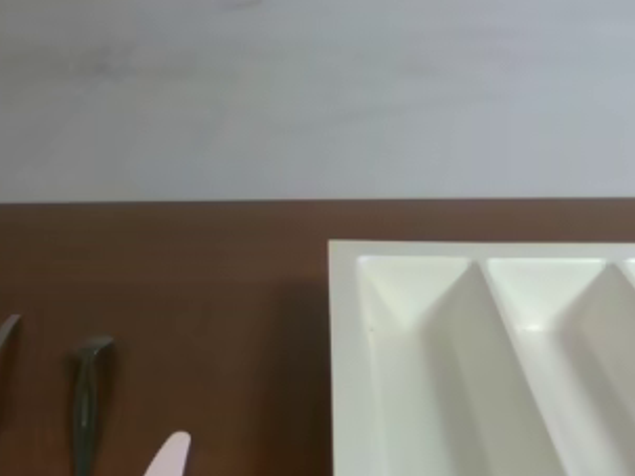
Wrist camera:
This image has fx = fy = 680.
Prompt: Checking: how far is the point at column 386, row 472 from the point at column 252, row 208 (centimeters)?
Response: 32.0 centimeters.

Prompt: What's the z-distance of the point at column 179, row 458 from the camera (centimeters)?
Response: 32.9 centimeters.

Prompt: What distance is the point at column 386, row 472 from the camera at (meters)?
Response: 0.331 meters.

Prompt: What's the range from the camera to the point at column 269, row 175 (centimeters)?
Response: 61.2 centimeters.

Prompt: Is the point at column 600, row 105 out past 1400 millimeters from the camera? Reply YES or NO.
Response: NO.

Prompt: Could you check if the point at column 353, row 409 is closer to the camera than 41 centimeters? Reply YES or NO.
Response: YES.

